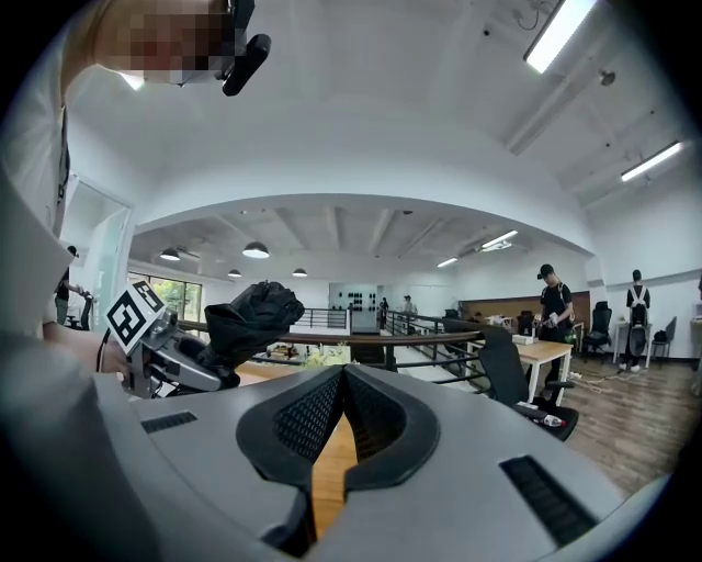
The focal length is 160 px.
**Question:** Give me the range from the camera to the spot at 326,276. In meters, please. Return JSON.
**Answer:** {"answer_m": 6.88}

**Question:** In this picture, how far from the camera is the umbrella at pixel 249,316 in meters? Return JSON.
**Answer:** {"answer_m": 0.19}

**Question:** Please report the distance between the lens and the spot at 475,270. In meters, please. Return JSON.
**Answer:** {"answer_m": 5.89}

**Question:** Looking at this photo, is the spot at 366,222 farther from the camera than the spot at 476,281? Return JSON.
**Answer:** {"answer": false}

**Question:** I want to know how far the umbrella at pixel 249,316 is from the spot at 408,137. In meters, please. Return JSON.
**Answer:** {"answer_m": 2.16}

